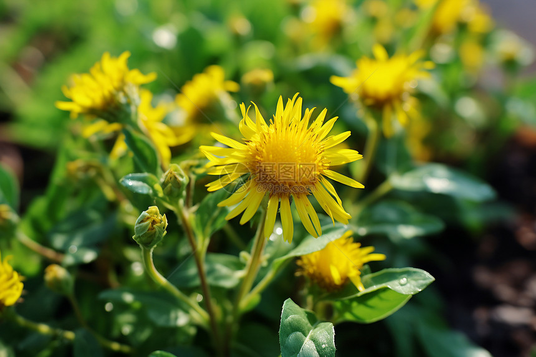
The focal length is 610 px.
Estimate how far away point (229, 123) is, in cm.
18.6
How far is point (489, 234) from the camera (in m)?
0.226
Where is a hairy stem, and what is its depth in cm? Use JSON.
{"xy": [201, 268], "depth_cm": 14.1}
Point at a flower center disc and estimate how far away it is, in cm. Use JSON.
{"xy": [286, 161], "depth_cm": 13.0}
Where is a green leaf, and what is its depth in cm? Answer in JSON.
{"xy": [443, 182], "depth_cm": 18.8}
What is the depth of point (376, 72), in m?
0.177
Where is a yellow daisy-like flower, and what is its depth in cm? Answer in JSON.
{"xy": [283, 167], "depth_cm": 12.9}
